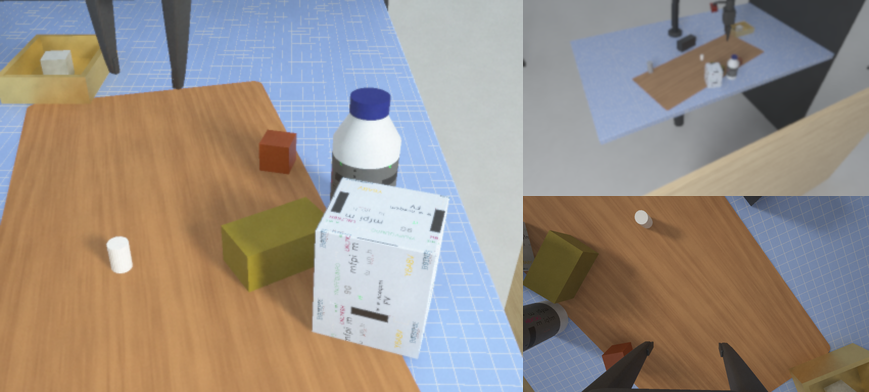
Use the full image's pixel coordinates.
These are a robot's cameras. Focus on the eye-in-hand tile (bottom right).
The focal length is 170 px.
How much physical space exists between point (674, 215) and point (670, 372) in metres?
0.233

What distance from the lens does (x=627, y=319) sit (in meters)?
0.248

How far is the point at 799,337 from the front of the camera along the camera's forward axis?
25.7 cm

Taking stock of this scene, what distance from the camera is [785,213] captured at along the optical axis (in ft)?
0.743

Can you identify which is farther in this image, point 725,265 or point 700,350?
point 700,350

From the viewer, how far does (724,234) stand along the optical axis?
22.9 cm

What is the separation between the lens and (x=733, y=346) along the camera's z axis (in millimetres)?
258

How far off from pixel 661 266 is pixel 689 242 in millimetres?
51

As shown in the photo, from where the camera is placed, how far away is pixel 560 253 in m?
0.198

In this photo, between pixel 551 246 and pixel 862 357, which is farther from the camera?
pixel 862 357

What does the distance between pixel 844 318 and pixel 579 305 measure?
1.305ft

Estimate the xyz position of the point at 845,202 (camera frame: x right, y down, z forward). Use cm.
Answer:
(20.2, -12.4, 22.5)

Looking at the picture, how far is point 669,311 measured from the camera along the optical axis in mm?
247

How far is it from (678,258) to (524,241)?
0.202 metres

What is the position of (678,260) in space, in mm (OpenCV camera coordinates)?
(-25, -47, 234)

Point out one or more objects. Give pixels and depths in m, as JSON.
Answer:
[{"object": "block", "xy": [559, 267], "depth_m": 0.201}, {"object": "cap", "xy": [643, 219], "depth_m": 0.202}]

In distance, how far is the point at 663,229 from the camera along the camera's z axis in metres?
0.227

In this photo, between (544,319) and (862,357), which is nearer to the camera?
(544,319)
